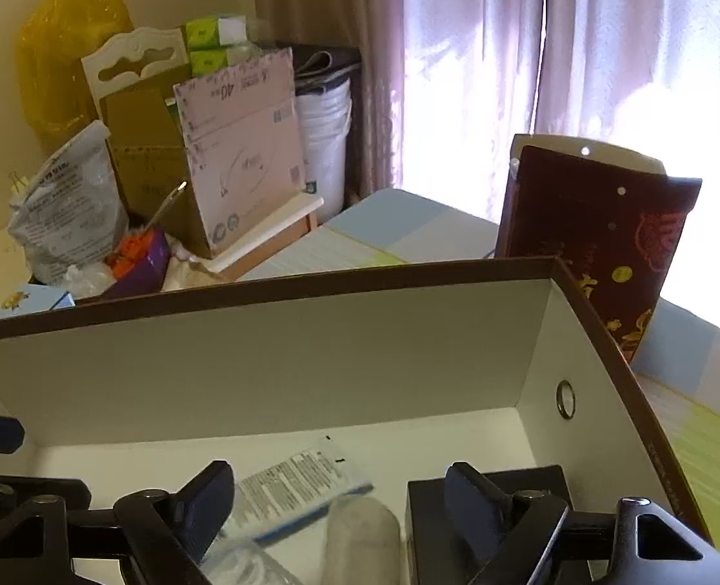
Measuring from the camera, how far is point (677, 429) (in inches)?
10.76

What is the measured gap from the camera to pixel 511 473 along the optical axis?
211mm

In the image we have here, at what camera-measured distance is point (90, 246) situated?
2.978ft

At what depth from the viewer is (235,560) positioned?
201 mm

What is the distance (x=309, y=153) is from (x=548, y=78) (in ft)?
2.24

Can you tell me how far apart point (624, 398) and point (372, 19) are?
4.443ft

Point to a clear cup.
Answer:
[364,548]

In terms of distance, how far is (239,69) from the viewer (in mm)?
965

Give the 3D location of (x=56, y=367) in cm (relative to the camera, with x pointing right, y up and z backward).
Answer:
(-17.1, -3.8, -23.1)

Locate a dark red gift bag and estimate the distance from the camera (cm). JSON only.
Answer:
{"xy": [599, 232], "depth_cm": 22.1}

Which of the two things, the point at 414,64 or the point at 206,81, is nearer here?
the point at 206,81

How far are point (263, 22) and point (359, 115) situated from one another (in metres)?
0.44

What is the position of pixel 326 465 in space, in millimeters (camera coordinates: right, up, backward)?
(-19, -100, -267)

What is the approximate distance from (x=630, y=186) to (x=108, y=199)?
977mm

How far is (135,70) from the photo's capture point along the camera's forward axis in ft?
3.66

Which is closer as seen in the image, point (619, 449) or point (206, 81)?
point (619, 449)

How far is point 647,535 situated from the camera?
7.0 cm

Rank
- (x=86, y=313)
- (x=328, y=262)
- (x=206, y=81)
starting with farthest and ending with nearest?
(x=206, y=81) → (x=328, y=262) → (x=86, y=313)

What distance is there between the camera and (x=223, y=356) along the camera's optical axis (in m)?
0.24

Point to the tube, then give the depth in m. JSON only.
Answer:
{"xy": [302, 477], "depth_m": 0.257}

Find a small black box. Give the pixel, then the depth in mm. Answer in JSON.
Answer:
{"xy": [428, 555], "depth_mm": 185}
